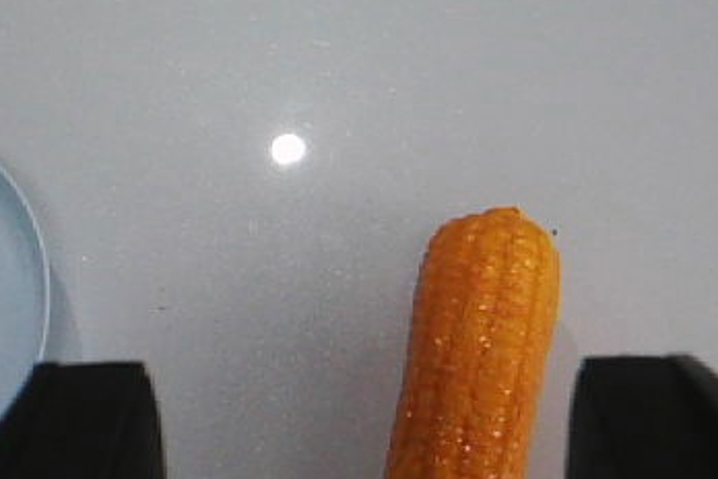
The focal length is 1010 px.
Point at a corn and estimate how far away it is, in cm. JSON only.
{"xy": [465, 432], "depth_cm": 28.4}
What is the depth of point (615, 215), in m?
0.362
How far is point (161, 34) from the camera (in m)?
0.422
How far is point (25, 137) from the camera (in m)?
0.402
